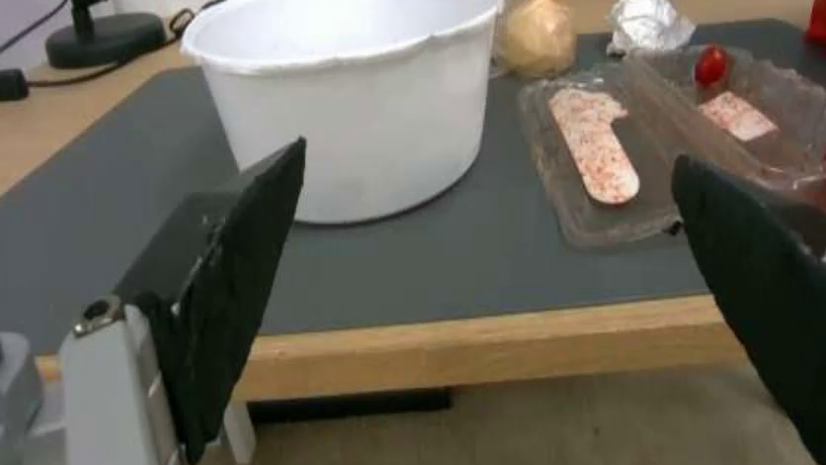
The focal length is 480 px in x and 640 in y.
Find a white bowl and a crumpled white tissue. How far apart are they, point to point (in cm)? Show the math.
White bowl: at (358, 80), depth ≈ 26.7 cm
Crumpled white tissue: at (649, 22), depth ≈ 51.4 cm
Offset across the image ≈ 27.9 cm
Depth offset = 51.4 − 26.7 = 24.7 cm
Distance = √(offset across the image² + depth offset²) = √(27.9² + 24.7²) = 37.3 cm
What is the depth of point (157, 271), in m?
0.081
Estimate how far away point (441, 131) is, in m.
0.312
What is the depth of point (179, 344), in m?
0.074
